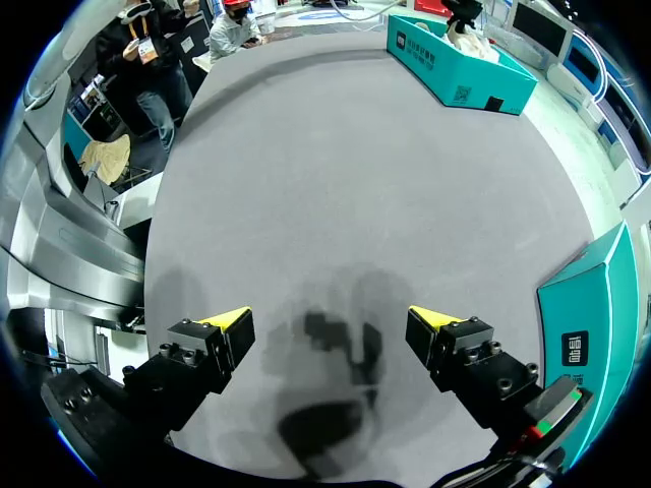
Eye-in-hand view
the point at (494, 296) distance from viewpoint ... 21.7 cm.
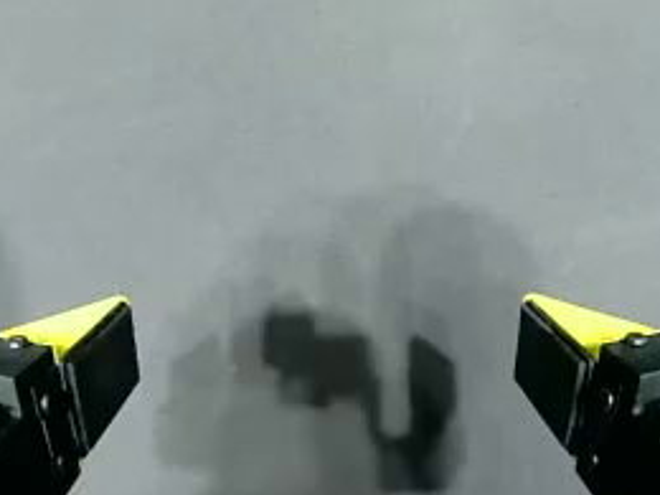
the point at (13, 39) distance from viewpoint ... 27.9 cm.
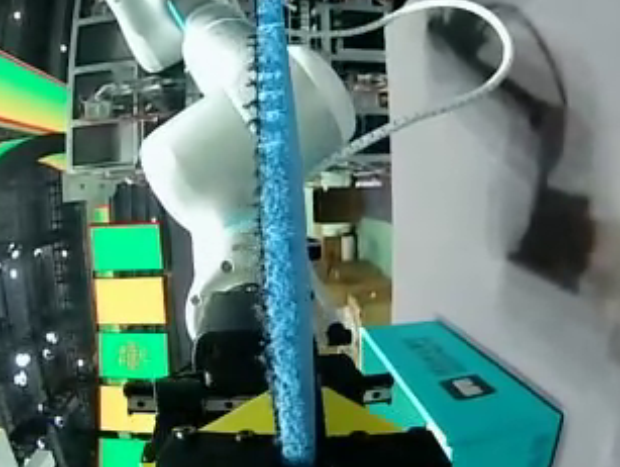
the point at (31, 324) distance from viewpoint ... 503.0 cm.
